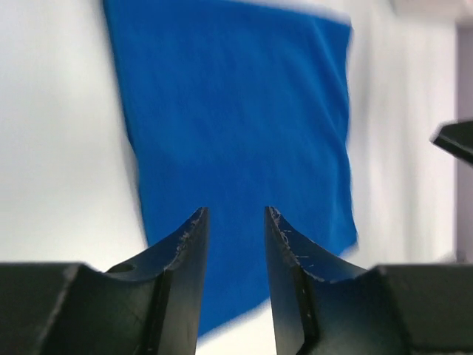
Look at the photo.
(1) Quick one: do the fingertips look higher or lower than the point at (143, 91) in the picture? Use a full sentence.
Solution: The fingertips are lower in the picture.
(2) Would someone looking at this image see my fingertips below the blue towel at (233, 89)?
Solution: Yes.
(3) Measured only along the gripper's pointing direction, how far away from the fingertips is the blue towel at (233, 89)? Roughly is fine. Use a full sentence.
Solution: Looking down the gripper's axis, the fingertips are behind the blue towel by 17 cm.
